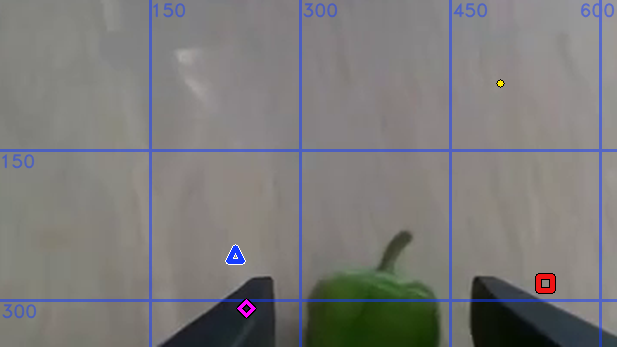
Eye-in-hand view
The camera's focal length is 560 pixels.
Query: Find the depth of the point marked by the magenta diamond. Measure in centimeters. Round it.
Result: The estimated depth of the point marked by the magenta diamond from the camera is 9cm.
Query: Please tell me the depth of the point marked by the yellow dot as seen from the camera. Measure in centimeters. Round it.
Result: From the lens, the point marked by the yellow dot is about 15cm away.
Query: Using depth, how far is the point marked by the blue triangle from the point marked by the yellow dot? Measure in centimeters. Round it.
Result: The point marked by the yellow dot lies at a distance from the point marked by the blue triangle of about 8cm.
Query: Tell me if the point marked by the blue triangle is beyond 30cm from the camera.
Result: No
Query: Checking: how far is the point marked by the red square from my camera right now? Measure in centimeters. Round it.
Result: The camera sees the point marked by the red square at a depth of 13cm.
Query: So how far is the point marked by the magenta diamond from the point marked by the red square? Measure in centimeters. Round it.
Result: The point marked by the magenta diamond and the point marked by the red square are 8cm apart.
